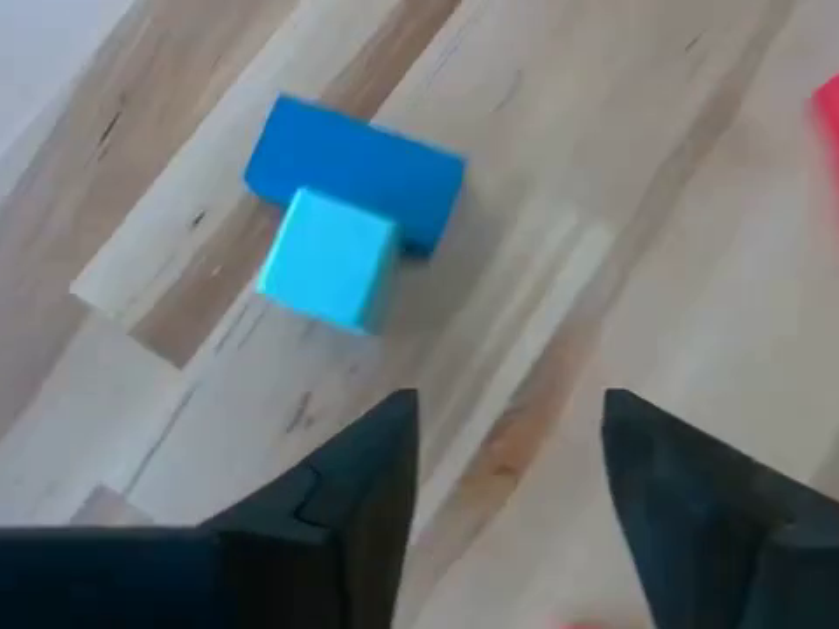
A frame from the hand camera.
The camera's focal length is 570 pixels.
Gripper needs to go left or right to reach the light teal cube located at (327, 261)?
left
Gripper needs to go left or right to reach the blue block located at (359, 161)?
left
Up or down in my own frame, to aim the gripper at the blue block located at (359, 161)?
up
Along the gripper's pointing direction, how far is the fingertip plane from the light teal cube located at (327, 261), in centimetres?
4.7
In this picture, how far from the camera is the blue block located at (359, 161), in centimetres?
16.8
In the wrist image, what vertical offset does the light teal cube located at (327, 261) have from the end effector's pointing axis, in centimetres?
up: 1.9
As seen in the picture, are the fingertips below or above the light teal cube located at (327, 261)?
below
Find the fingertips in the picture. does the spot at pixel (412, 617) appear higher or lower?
lower
